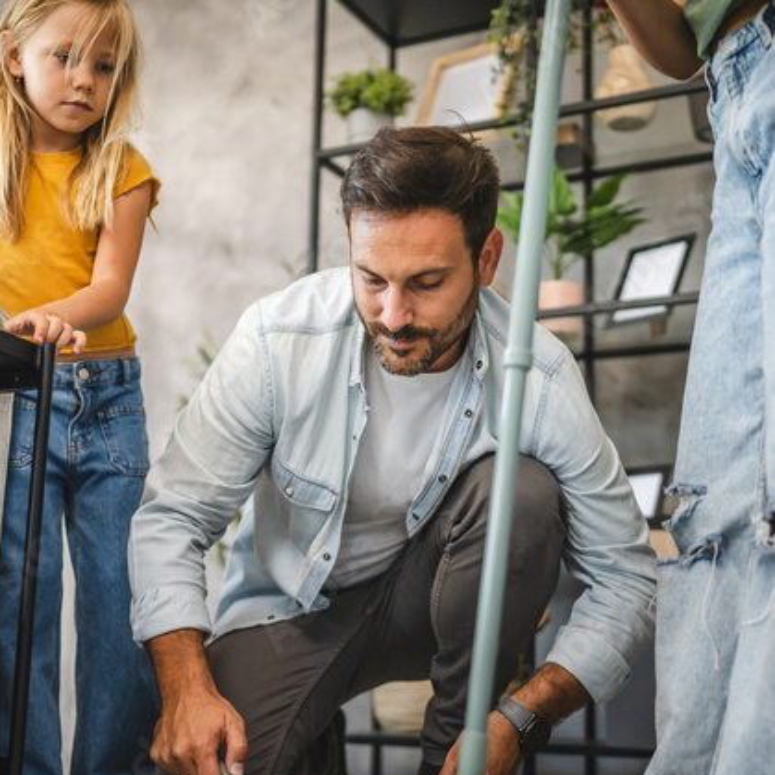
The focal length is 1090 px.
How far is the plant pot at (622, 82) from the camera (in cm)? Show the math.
Edges: (625, 43), (625, 131)
Real size ≈ 16.9 cm
Size in the image = 131 − 43 = 88 px
Distance from the camera = focal length × real size ÷ size in the image = 1090 × 16.9 ÷ 88 = 209.3 cm
